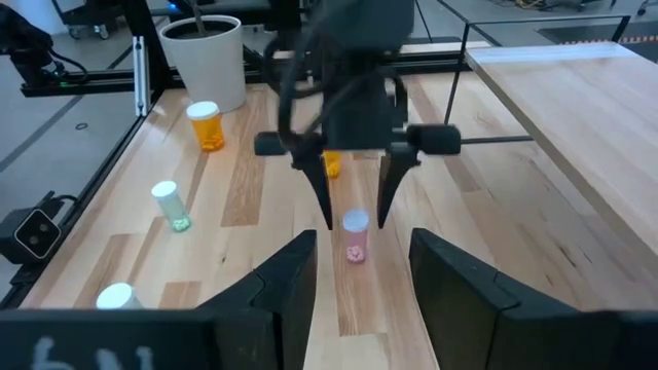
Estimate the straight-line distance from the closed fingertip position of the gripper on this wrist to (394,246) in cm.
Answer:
27.9

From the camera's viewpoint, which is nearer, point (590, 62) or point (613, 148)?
point (613, 148)

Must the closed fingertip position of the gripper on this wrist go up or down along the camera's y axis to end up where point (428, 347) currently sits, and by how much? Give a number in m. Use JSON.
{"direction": "down", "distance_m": 0.123}

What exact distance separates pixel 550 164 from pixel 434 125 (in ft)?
0.943

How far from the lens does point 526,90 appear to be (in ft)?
1.112

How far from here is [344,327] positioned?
0.308 m

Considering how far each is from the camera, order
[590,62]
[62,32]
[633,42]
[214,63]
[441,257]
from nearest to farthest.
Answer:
[441,257] → [590,62] → [214,63] → [633,42] → [62,32]

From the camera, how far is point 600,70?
1.223 ft

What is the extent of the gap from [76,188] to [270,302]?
0.540 metres

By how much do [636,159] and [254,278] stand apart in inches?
12.11

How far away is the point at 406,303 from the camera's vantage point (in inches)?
12.78

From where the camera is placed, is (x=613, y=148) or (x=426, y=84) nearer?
(x=613, y=148)

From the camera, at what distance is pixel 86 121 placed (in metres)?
0.617

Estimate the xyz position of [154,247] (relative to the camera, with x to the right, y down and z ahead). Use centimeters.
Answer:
(-20.7, 7.0, 38.5)

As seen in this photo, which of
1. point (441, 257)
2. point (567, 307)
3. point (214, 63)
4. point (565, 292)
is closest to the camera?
point (567, 307)

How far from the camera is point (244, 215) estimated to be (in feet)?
1.379

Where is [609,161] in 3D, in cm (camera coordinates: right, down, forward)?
(20.8, -1.9, 24.9)

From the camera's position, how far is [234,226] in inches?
15.97

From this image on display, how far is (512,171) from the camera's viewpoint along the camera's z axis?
1.546ft

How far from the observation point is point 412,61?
2.465ft

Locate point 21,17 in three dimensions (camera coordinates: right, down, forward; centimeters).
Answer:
(-57.4, -31.1, 61.0)

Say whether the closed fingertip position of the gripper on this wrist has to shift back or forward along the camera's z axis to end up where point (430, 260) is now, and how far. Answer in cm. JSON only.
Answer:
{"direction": "back", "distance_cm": 2.2}

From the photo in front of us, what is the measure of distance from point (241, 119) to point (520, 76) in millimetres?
438

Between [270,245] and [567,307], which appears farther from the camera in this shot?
[270,245]

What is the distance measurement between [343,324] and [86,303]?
25.9 centimetres

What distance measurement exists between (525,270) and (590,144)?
148mm

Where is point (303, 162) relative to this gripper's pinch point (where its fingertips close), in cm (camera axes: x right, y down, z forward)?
(-3.7, -4.0, 19.0)
